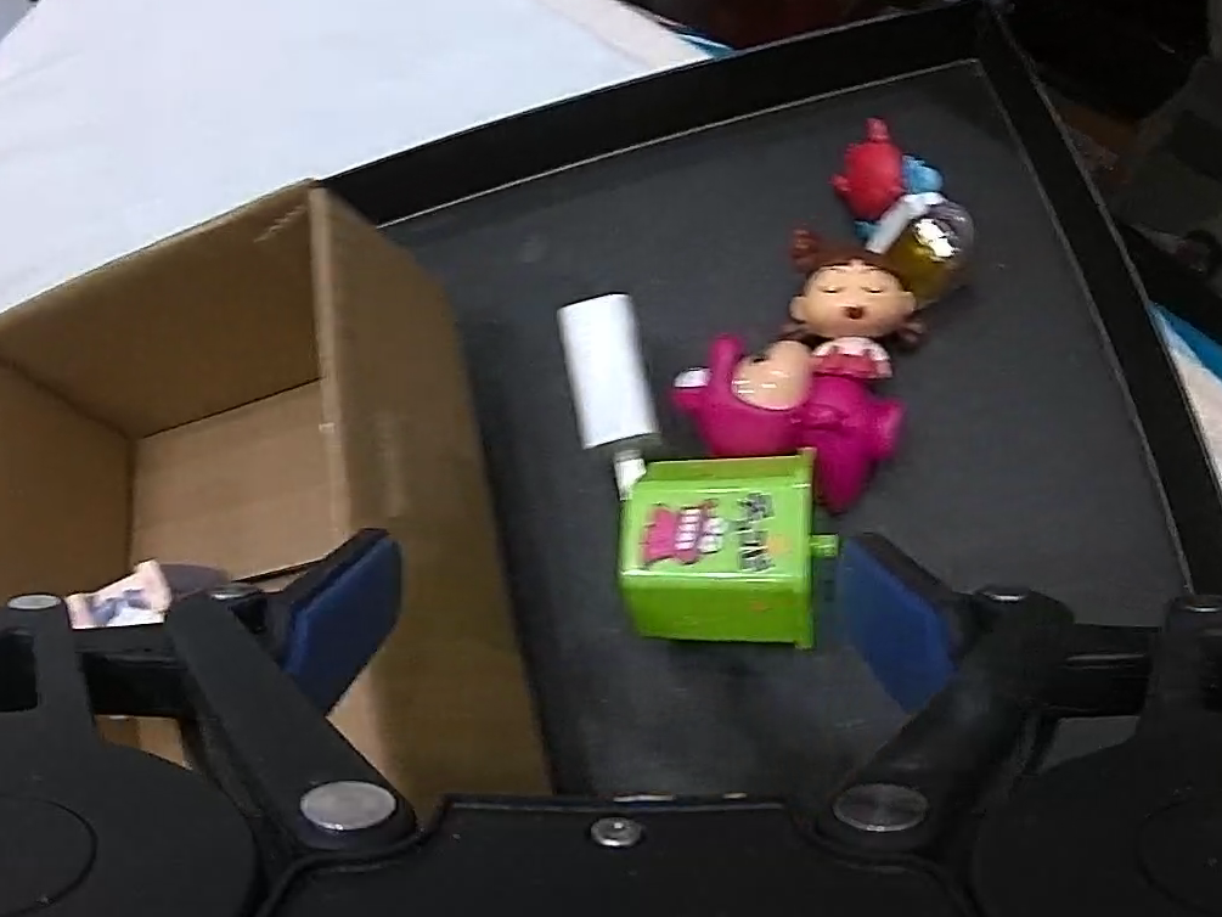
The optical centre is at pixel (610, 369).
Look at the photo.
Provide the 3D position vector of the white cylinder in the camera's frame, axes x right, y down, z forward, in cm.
-0.4, 1.2, 25.8
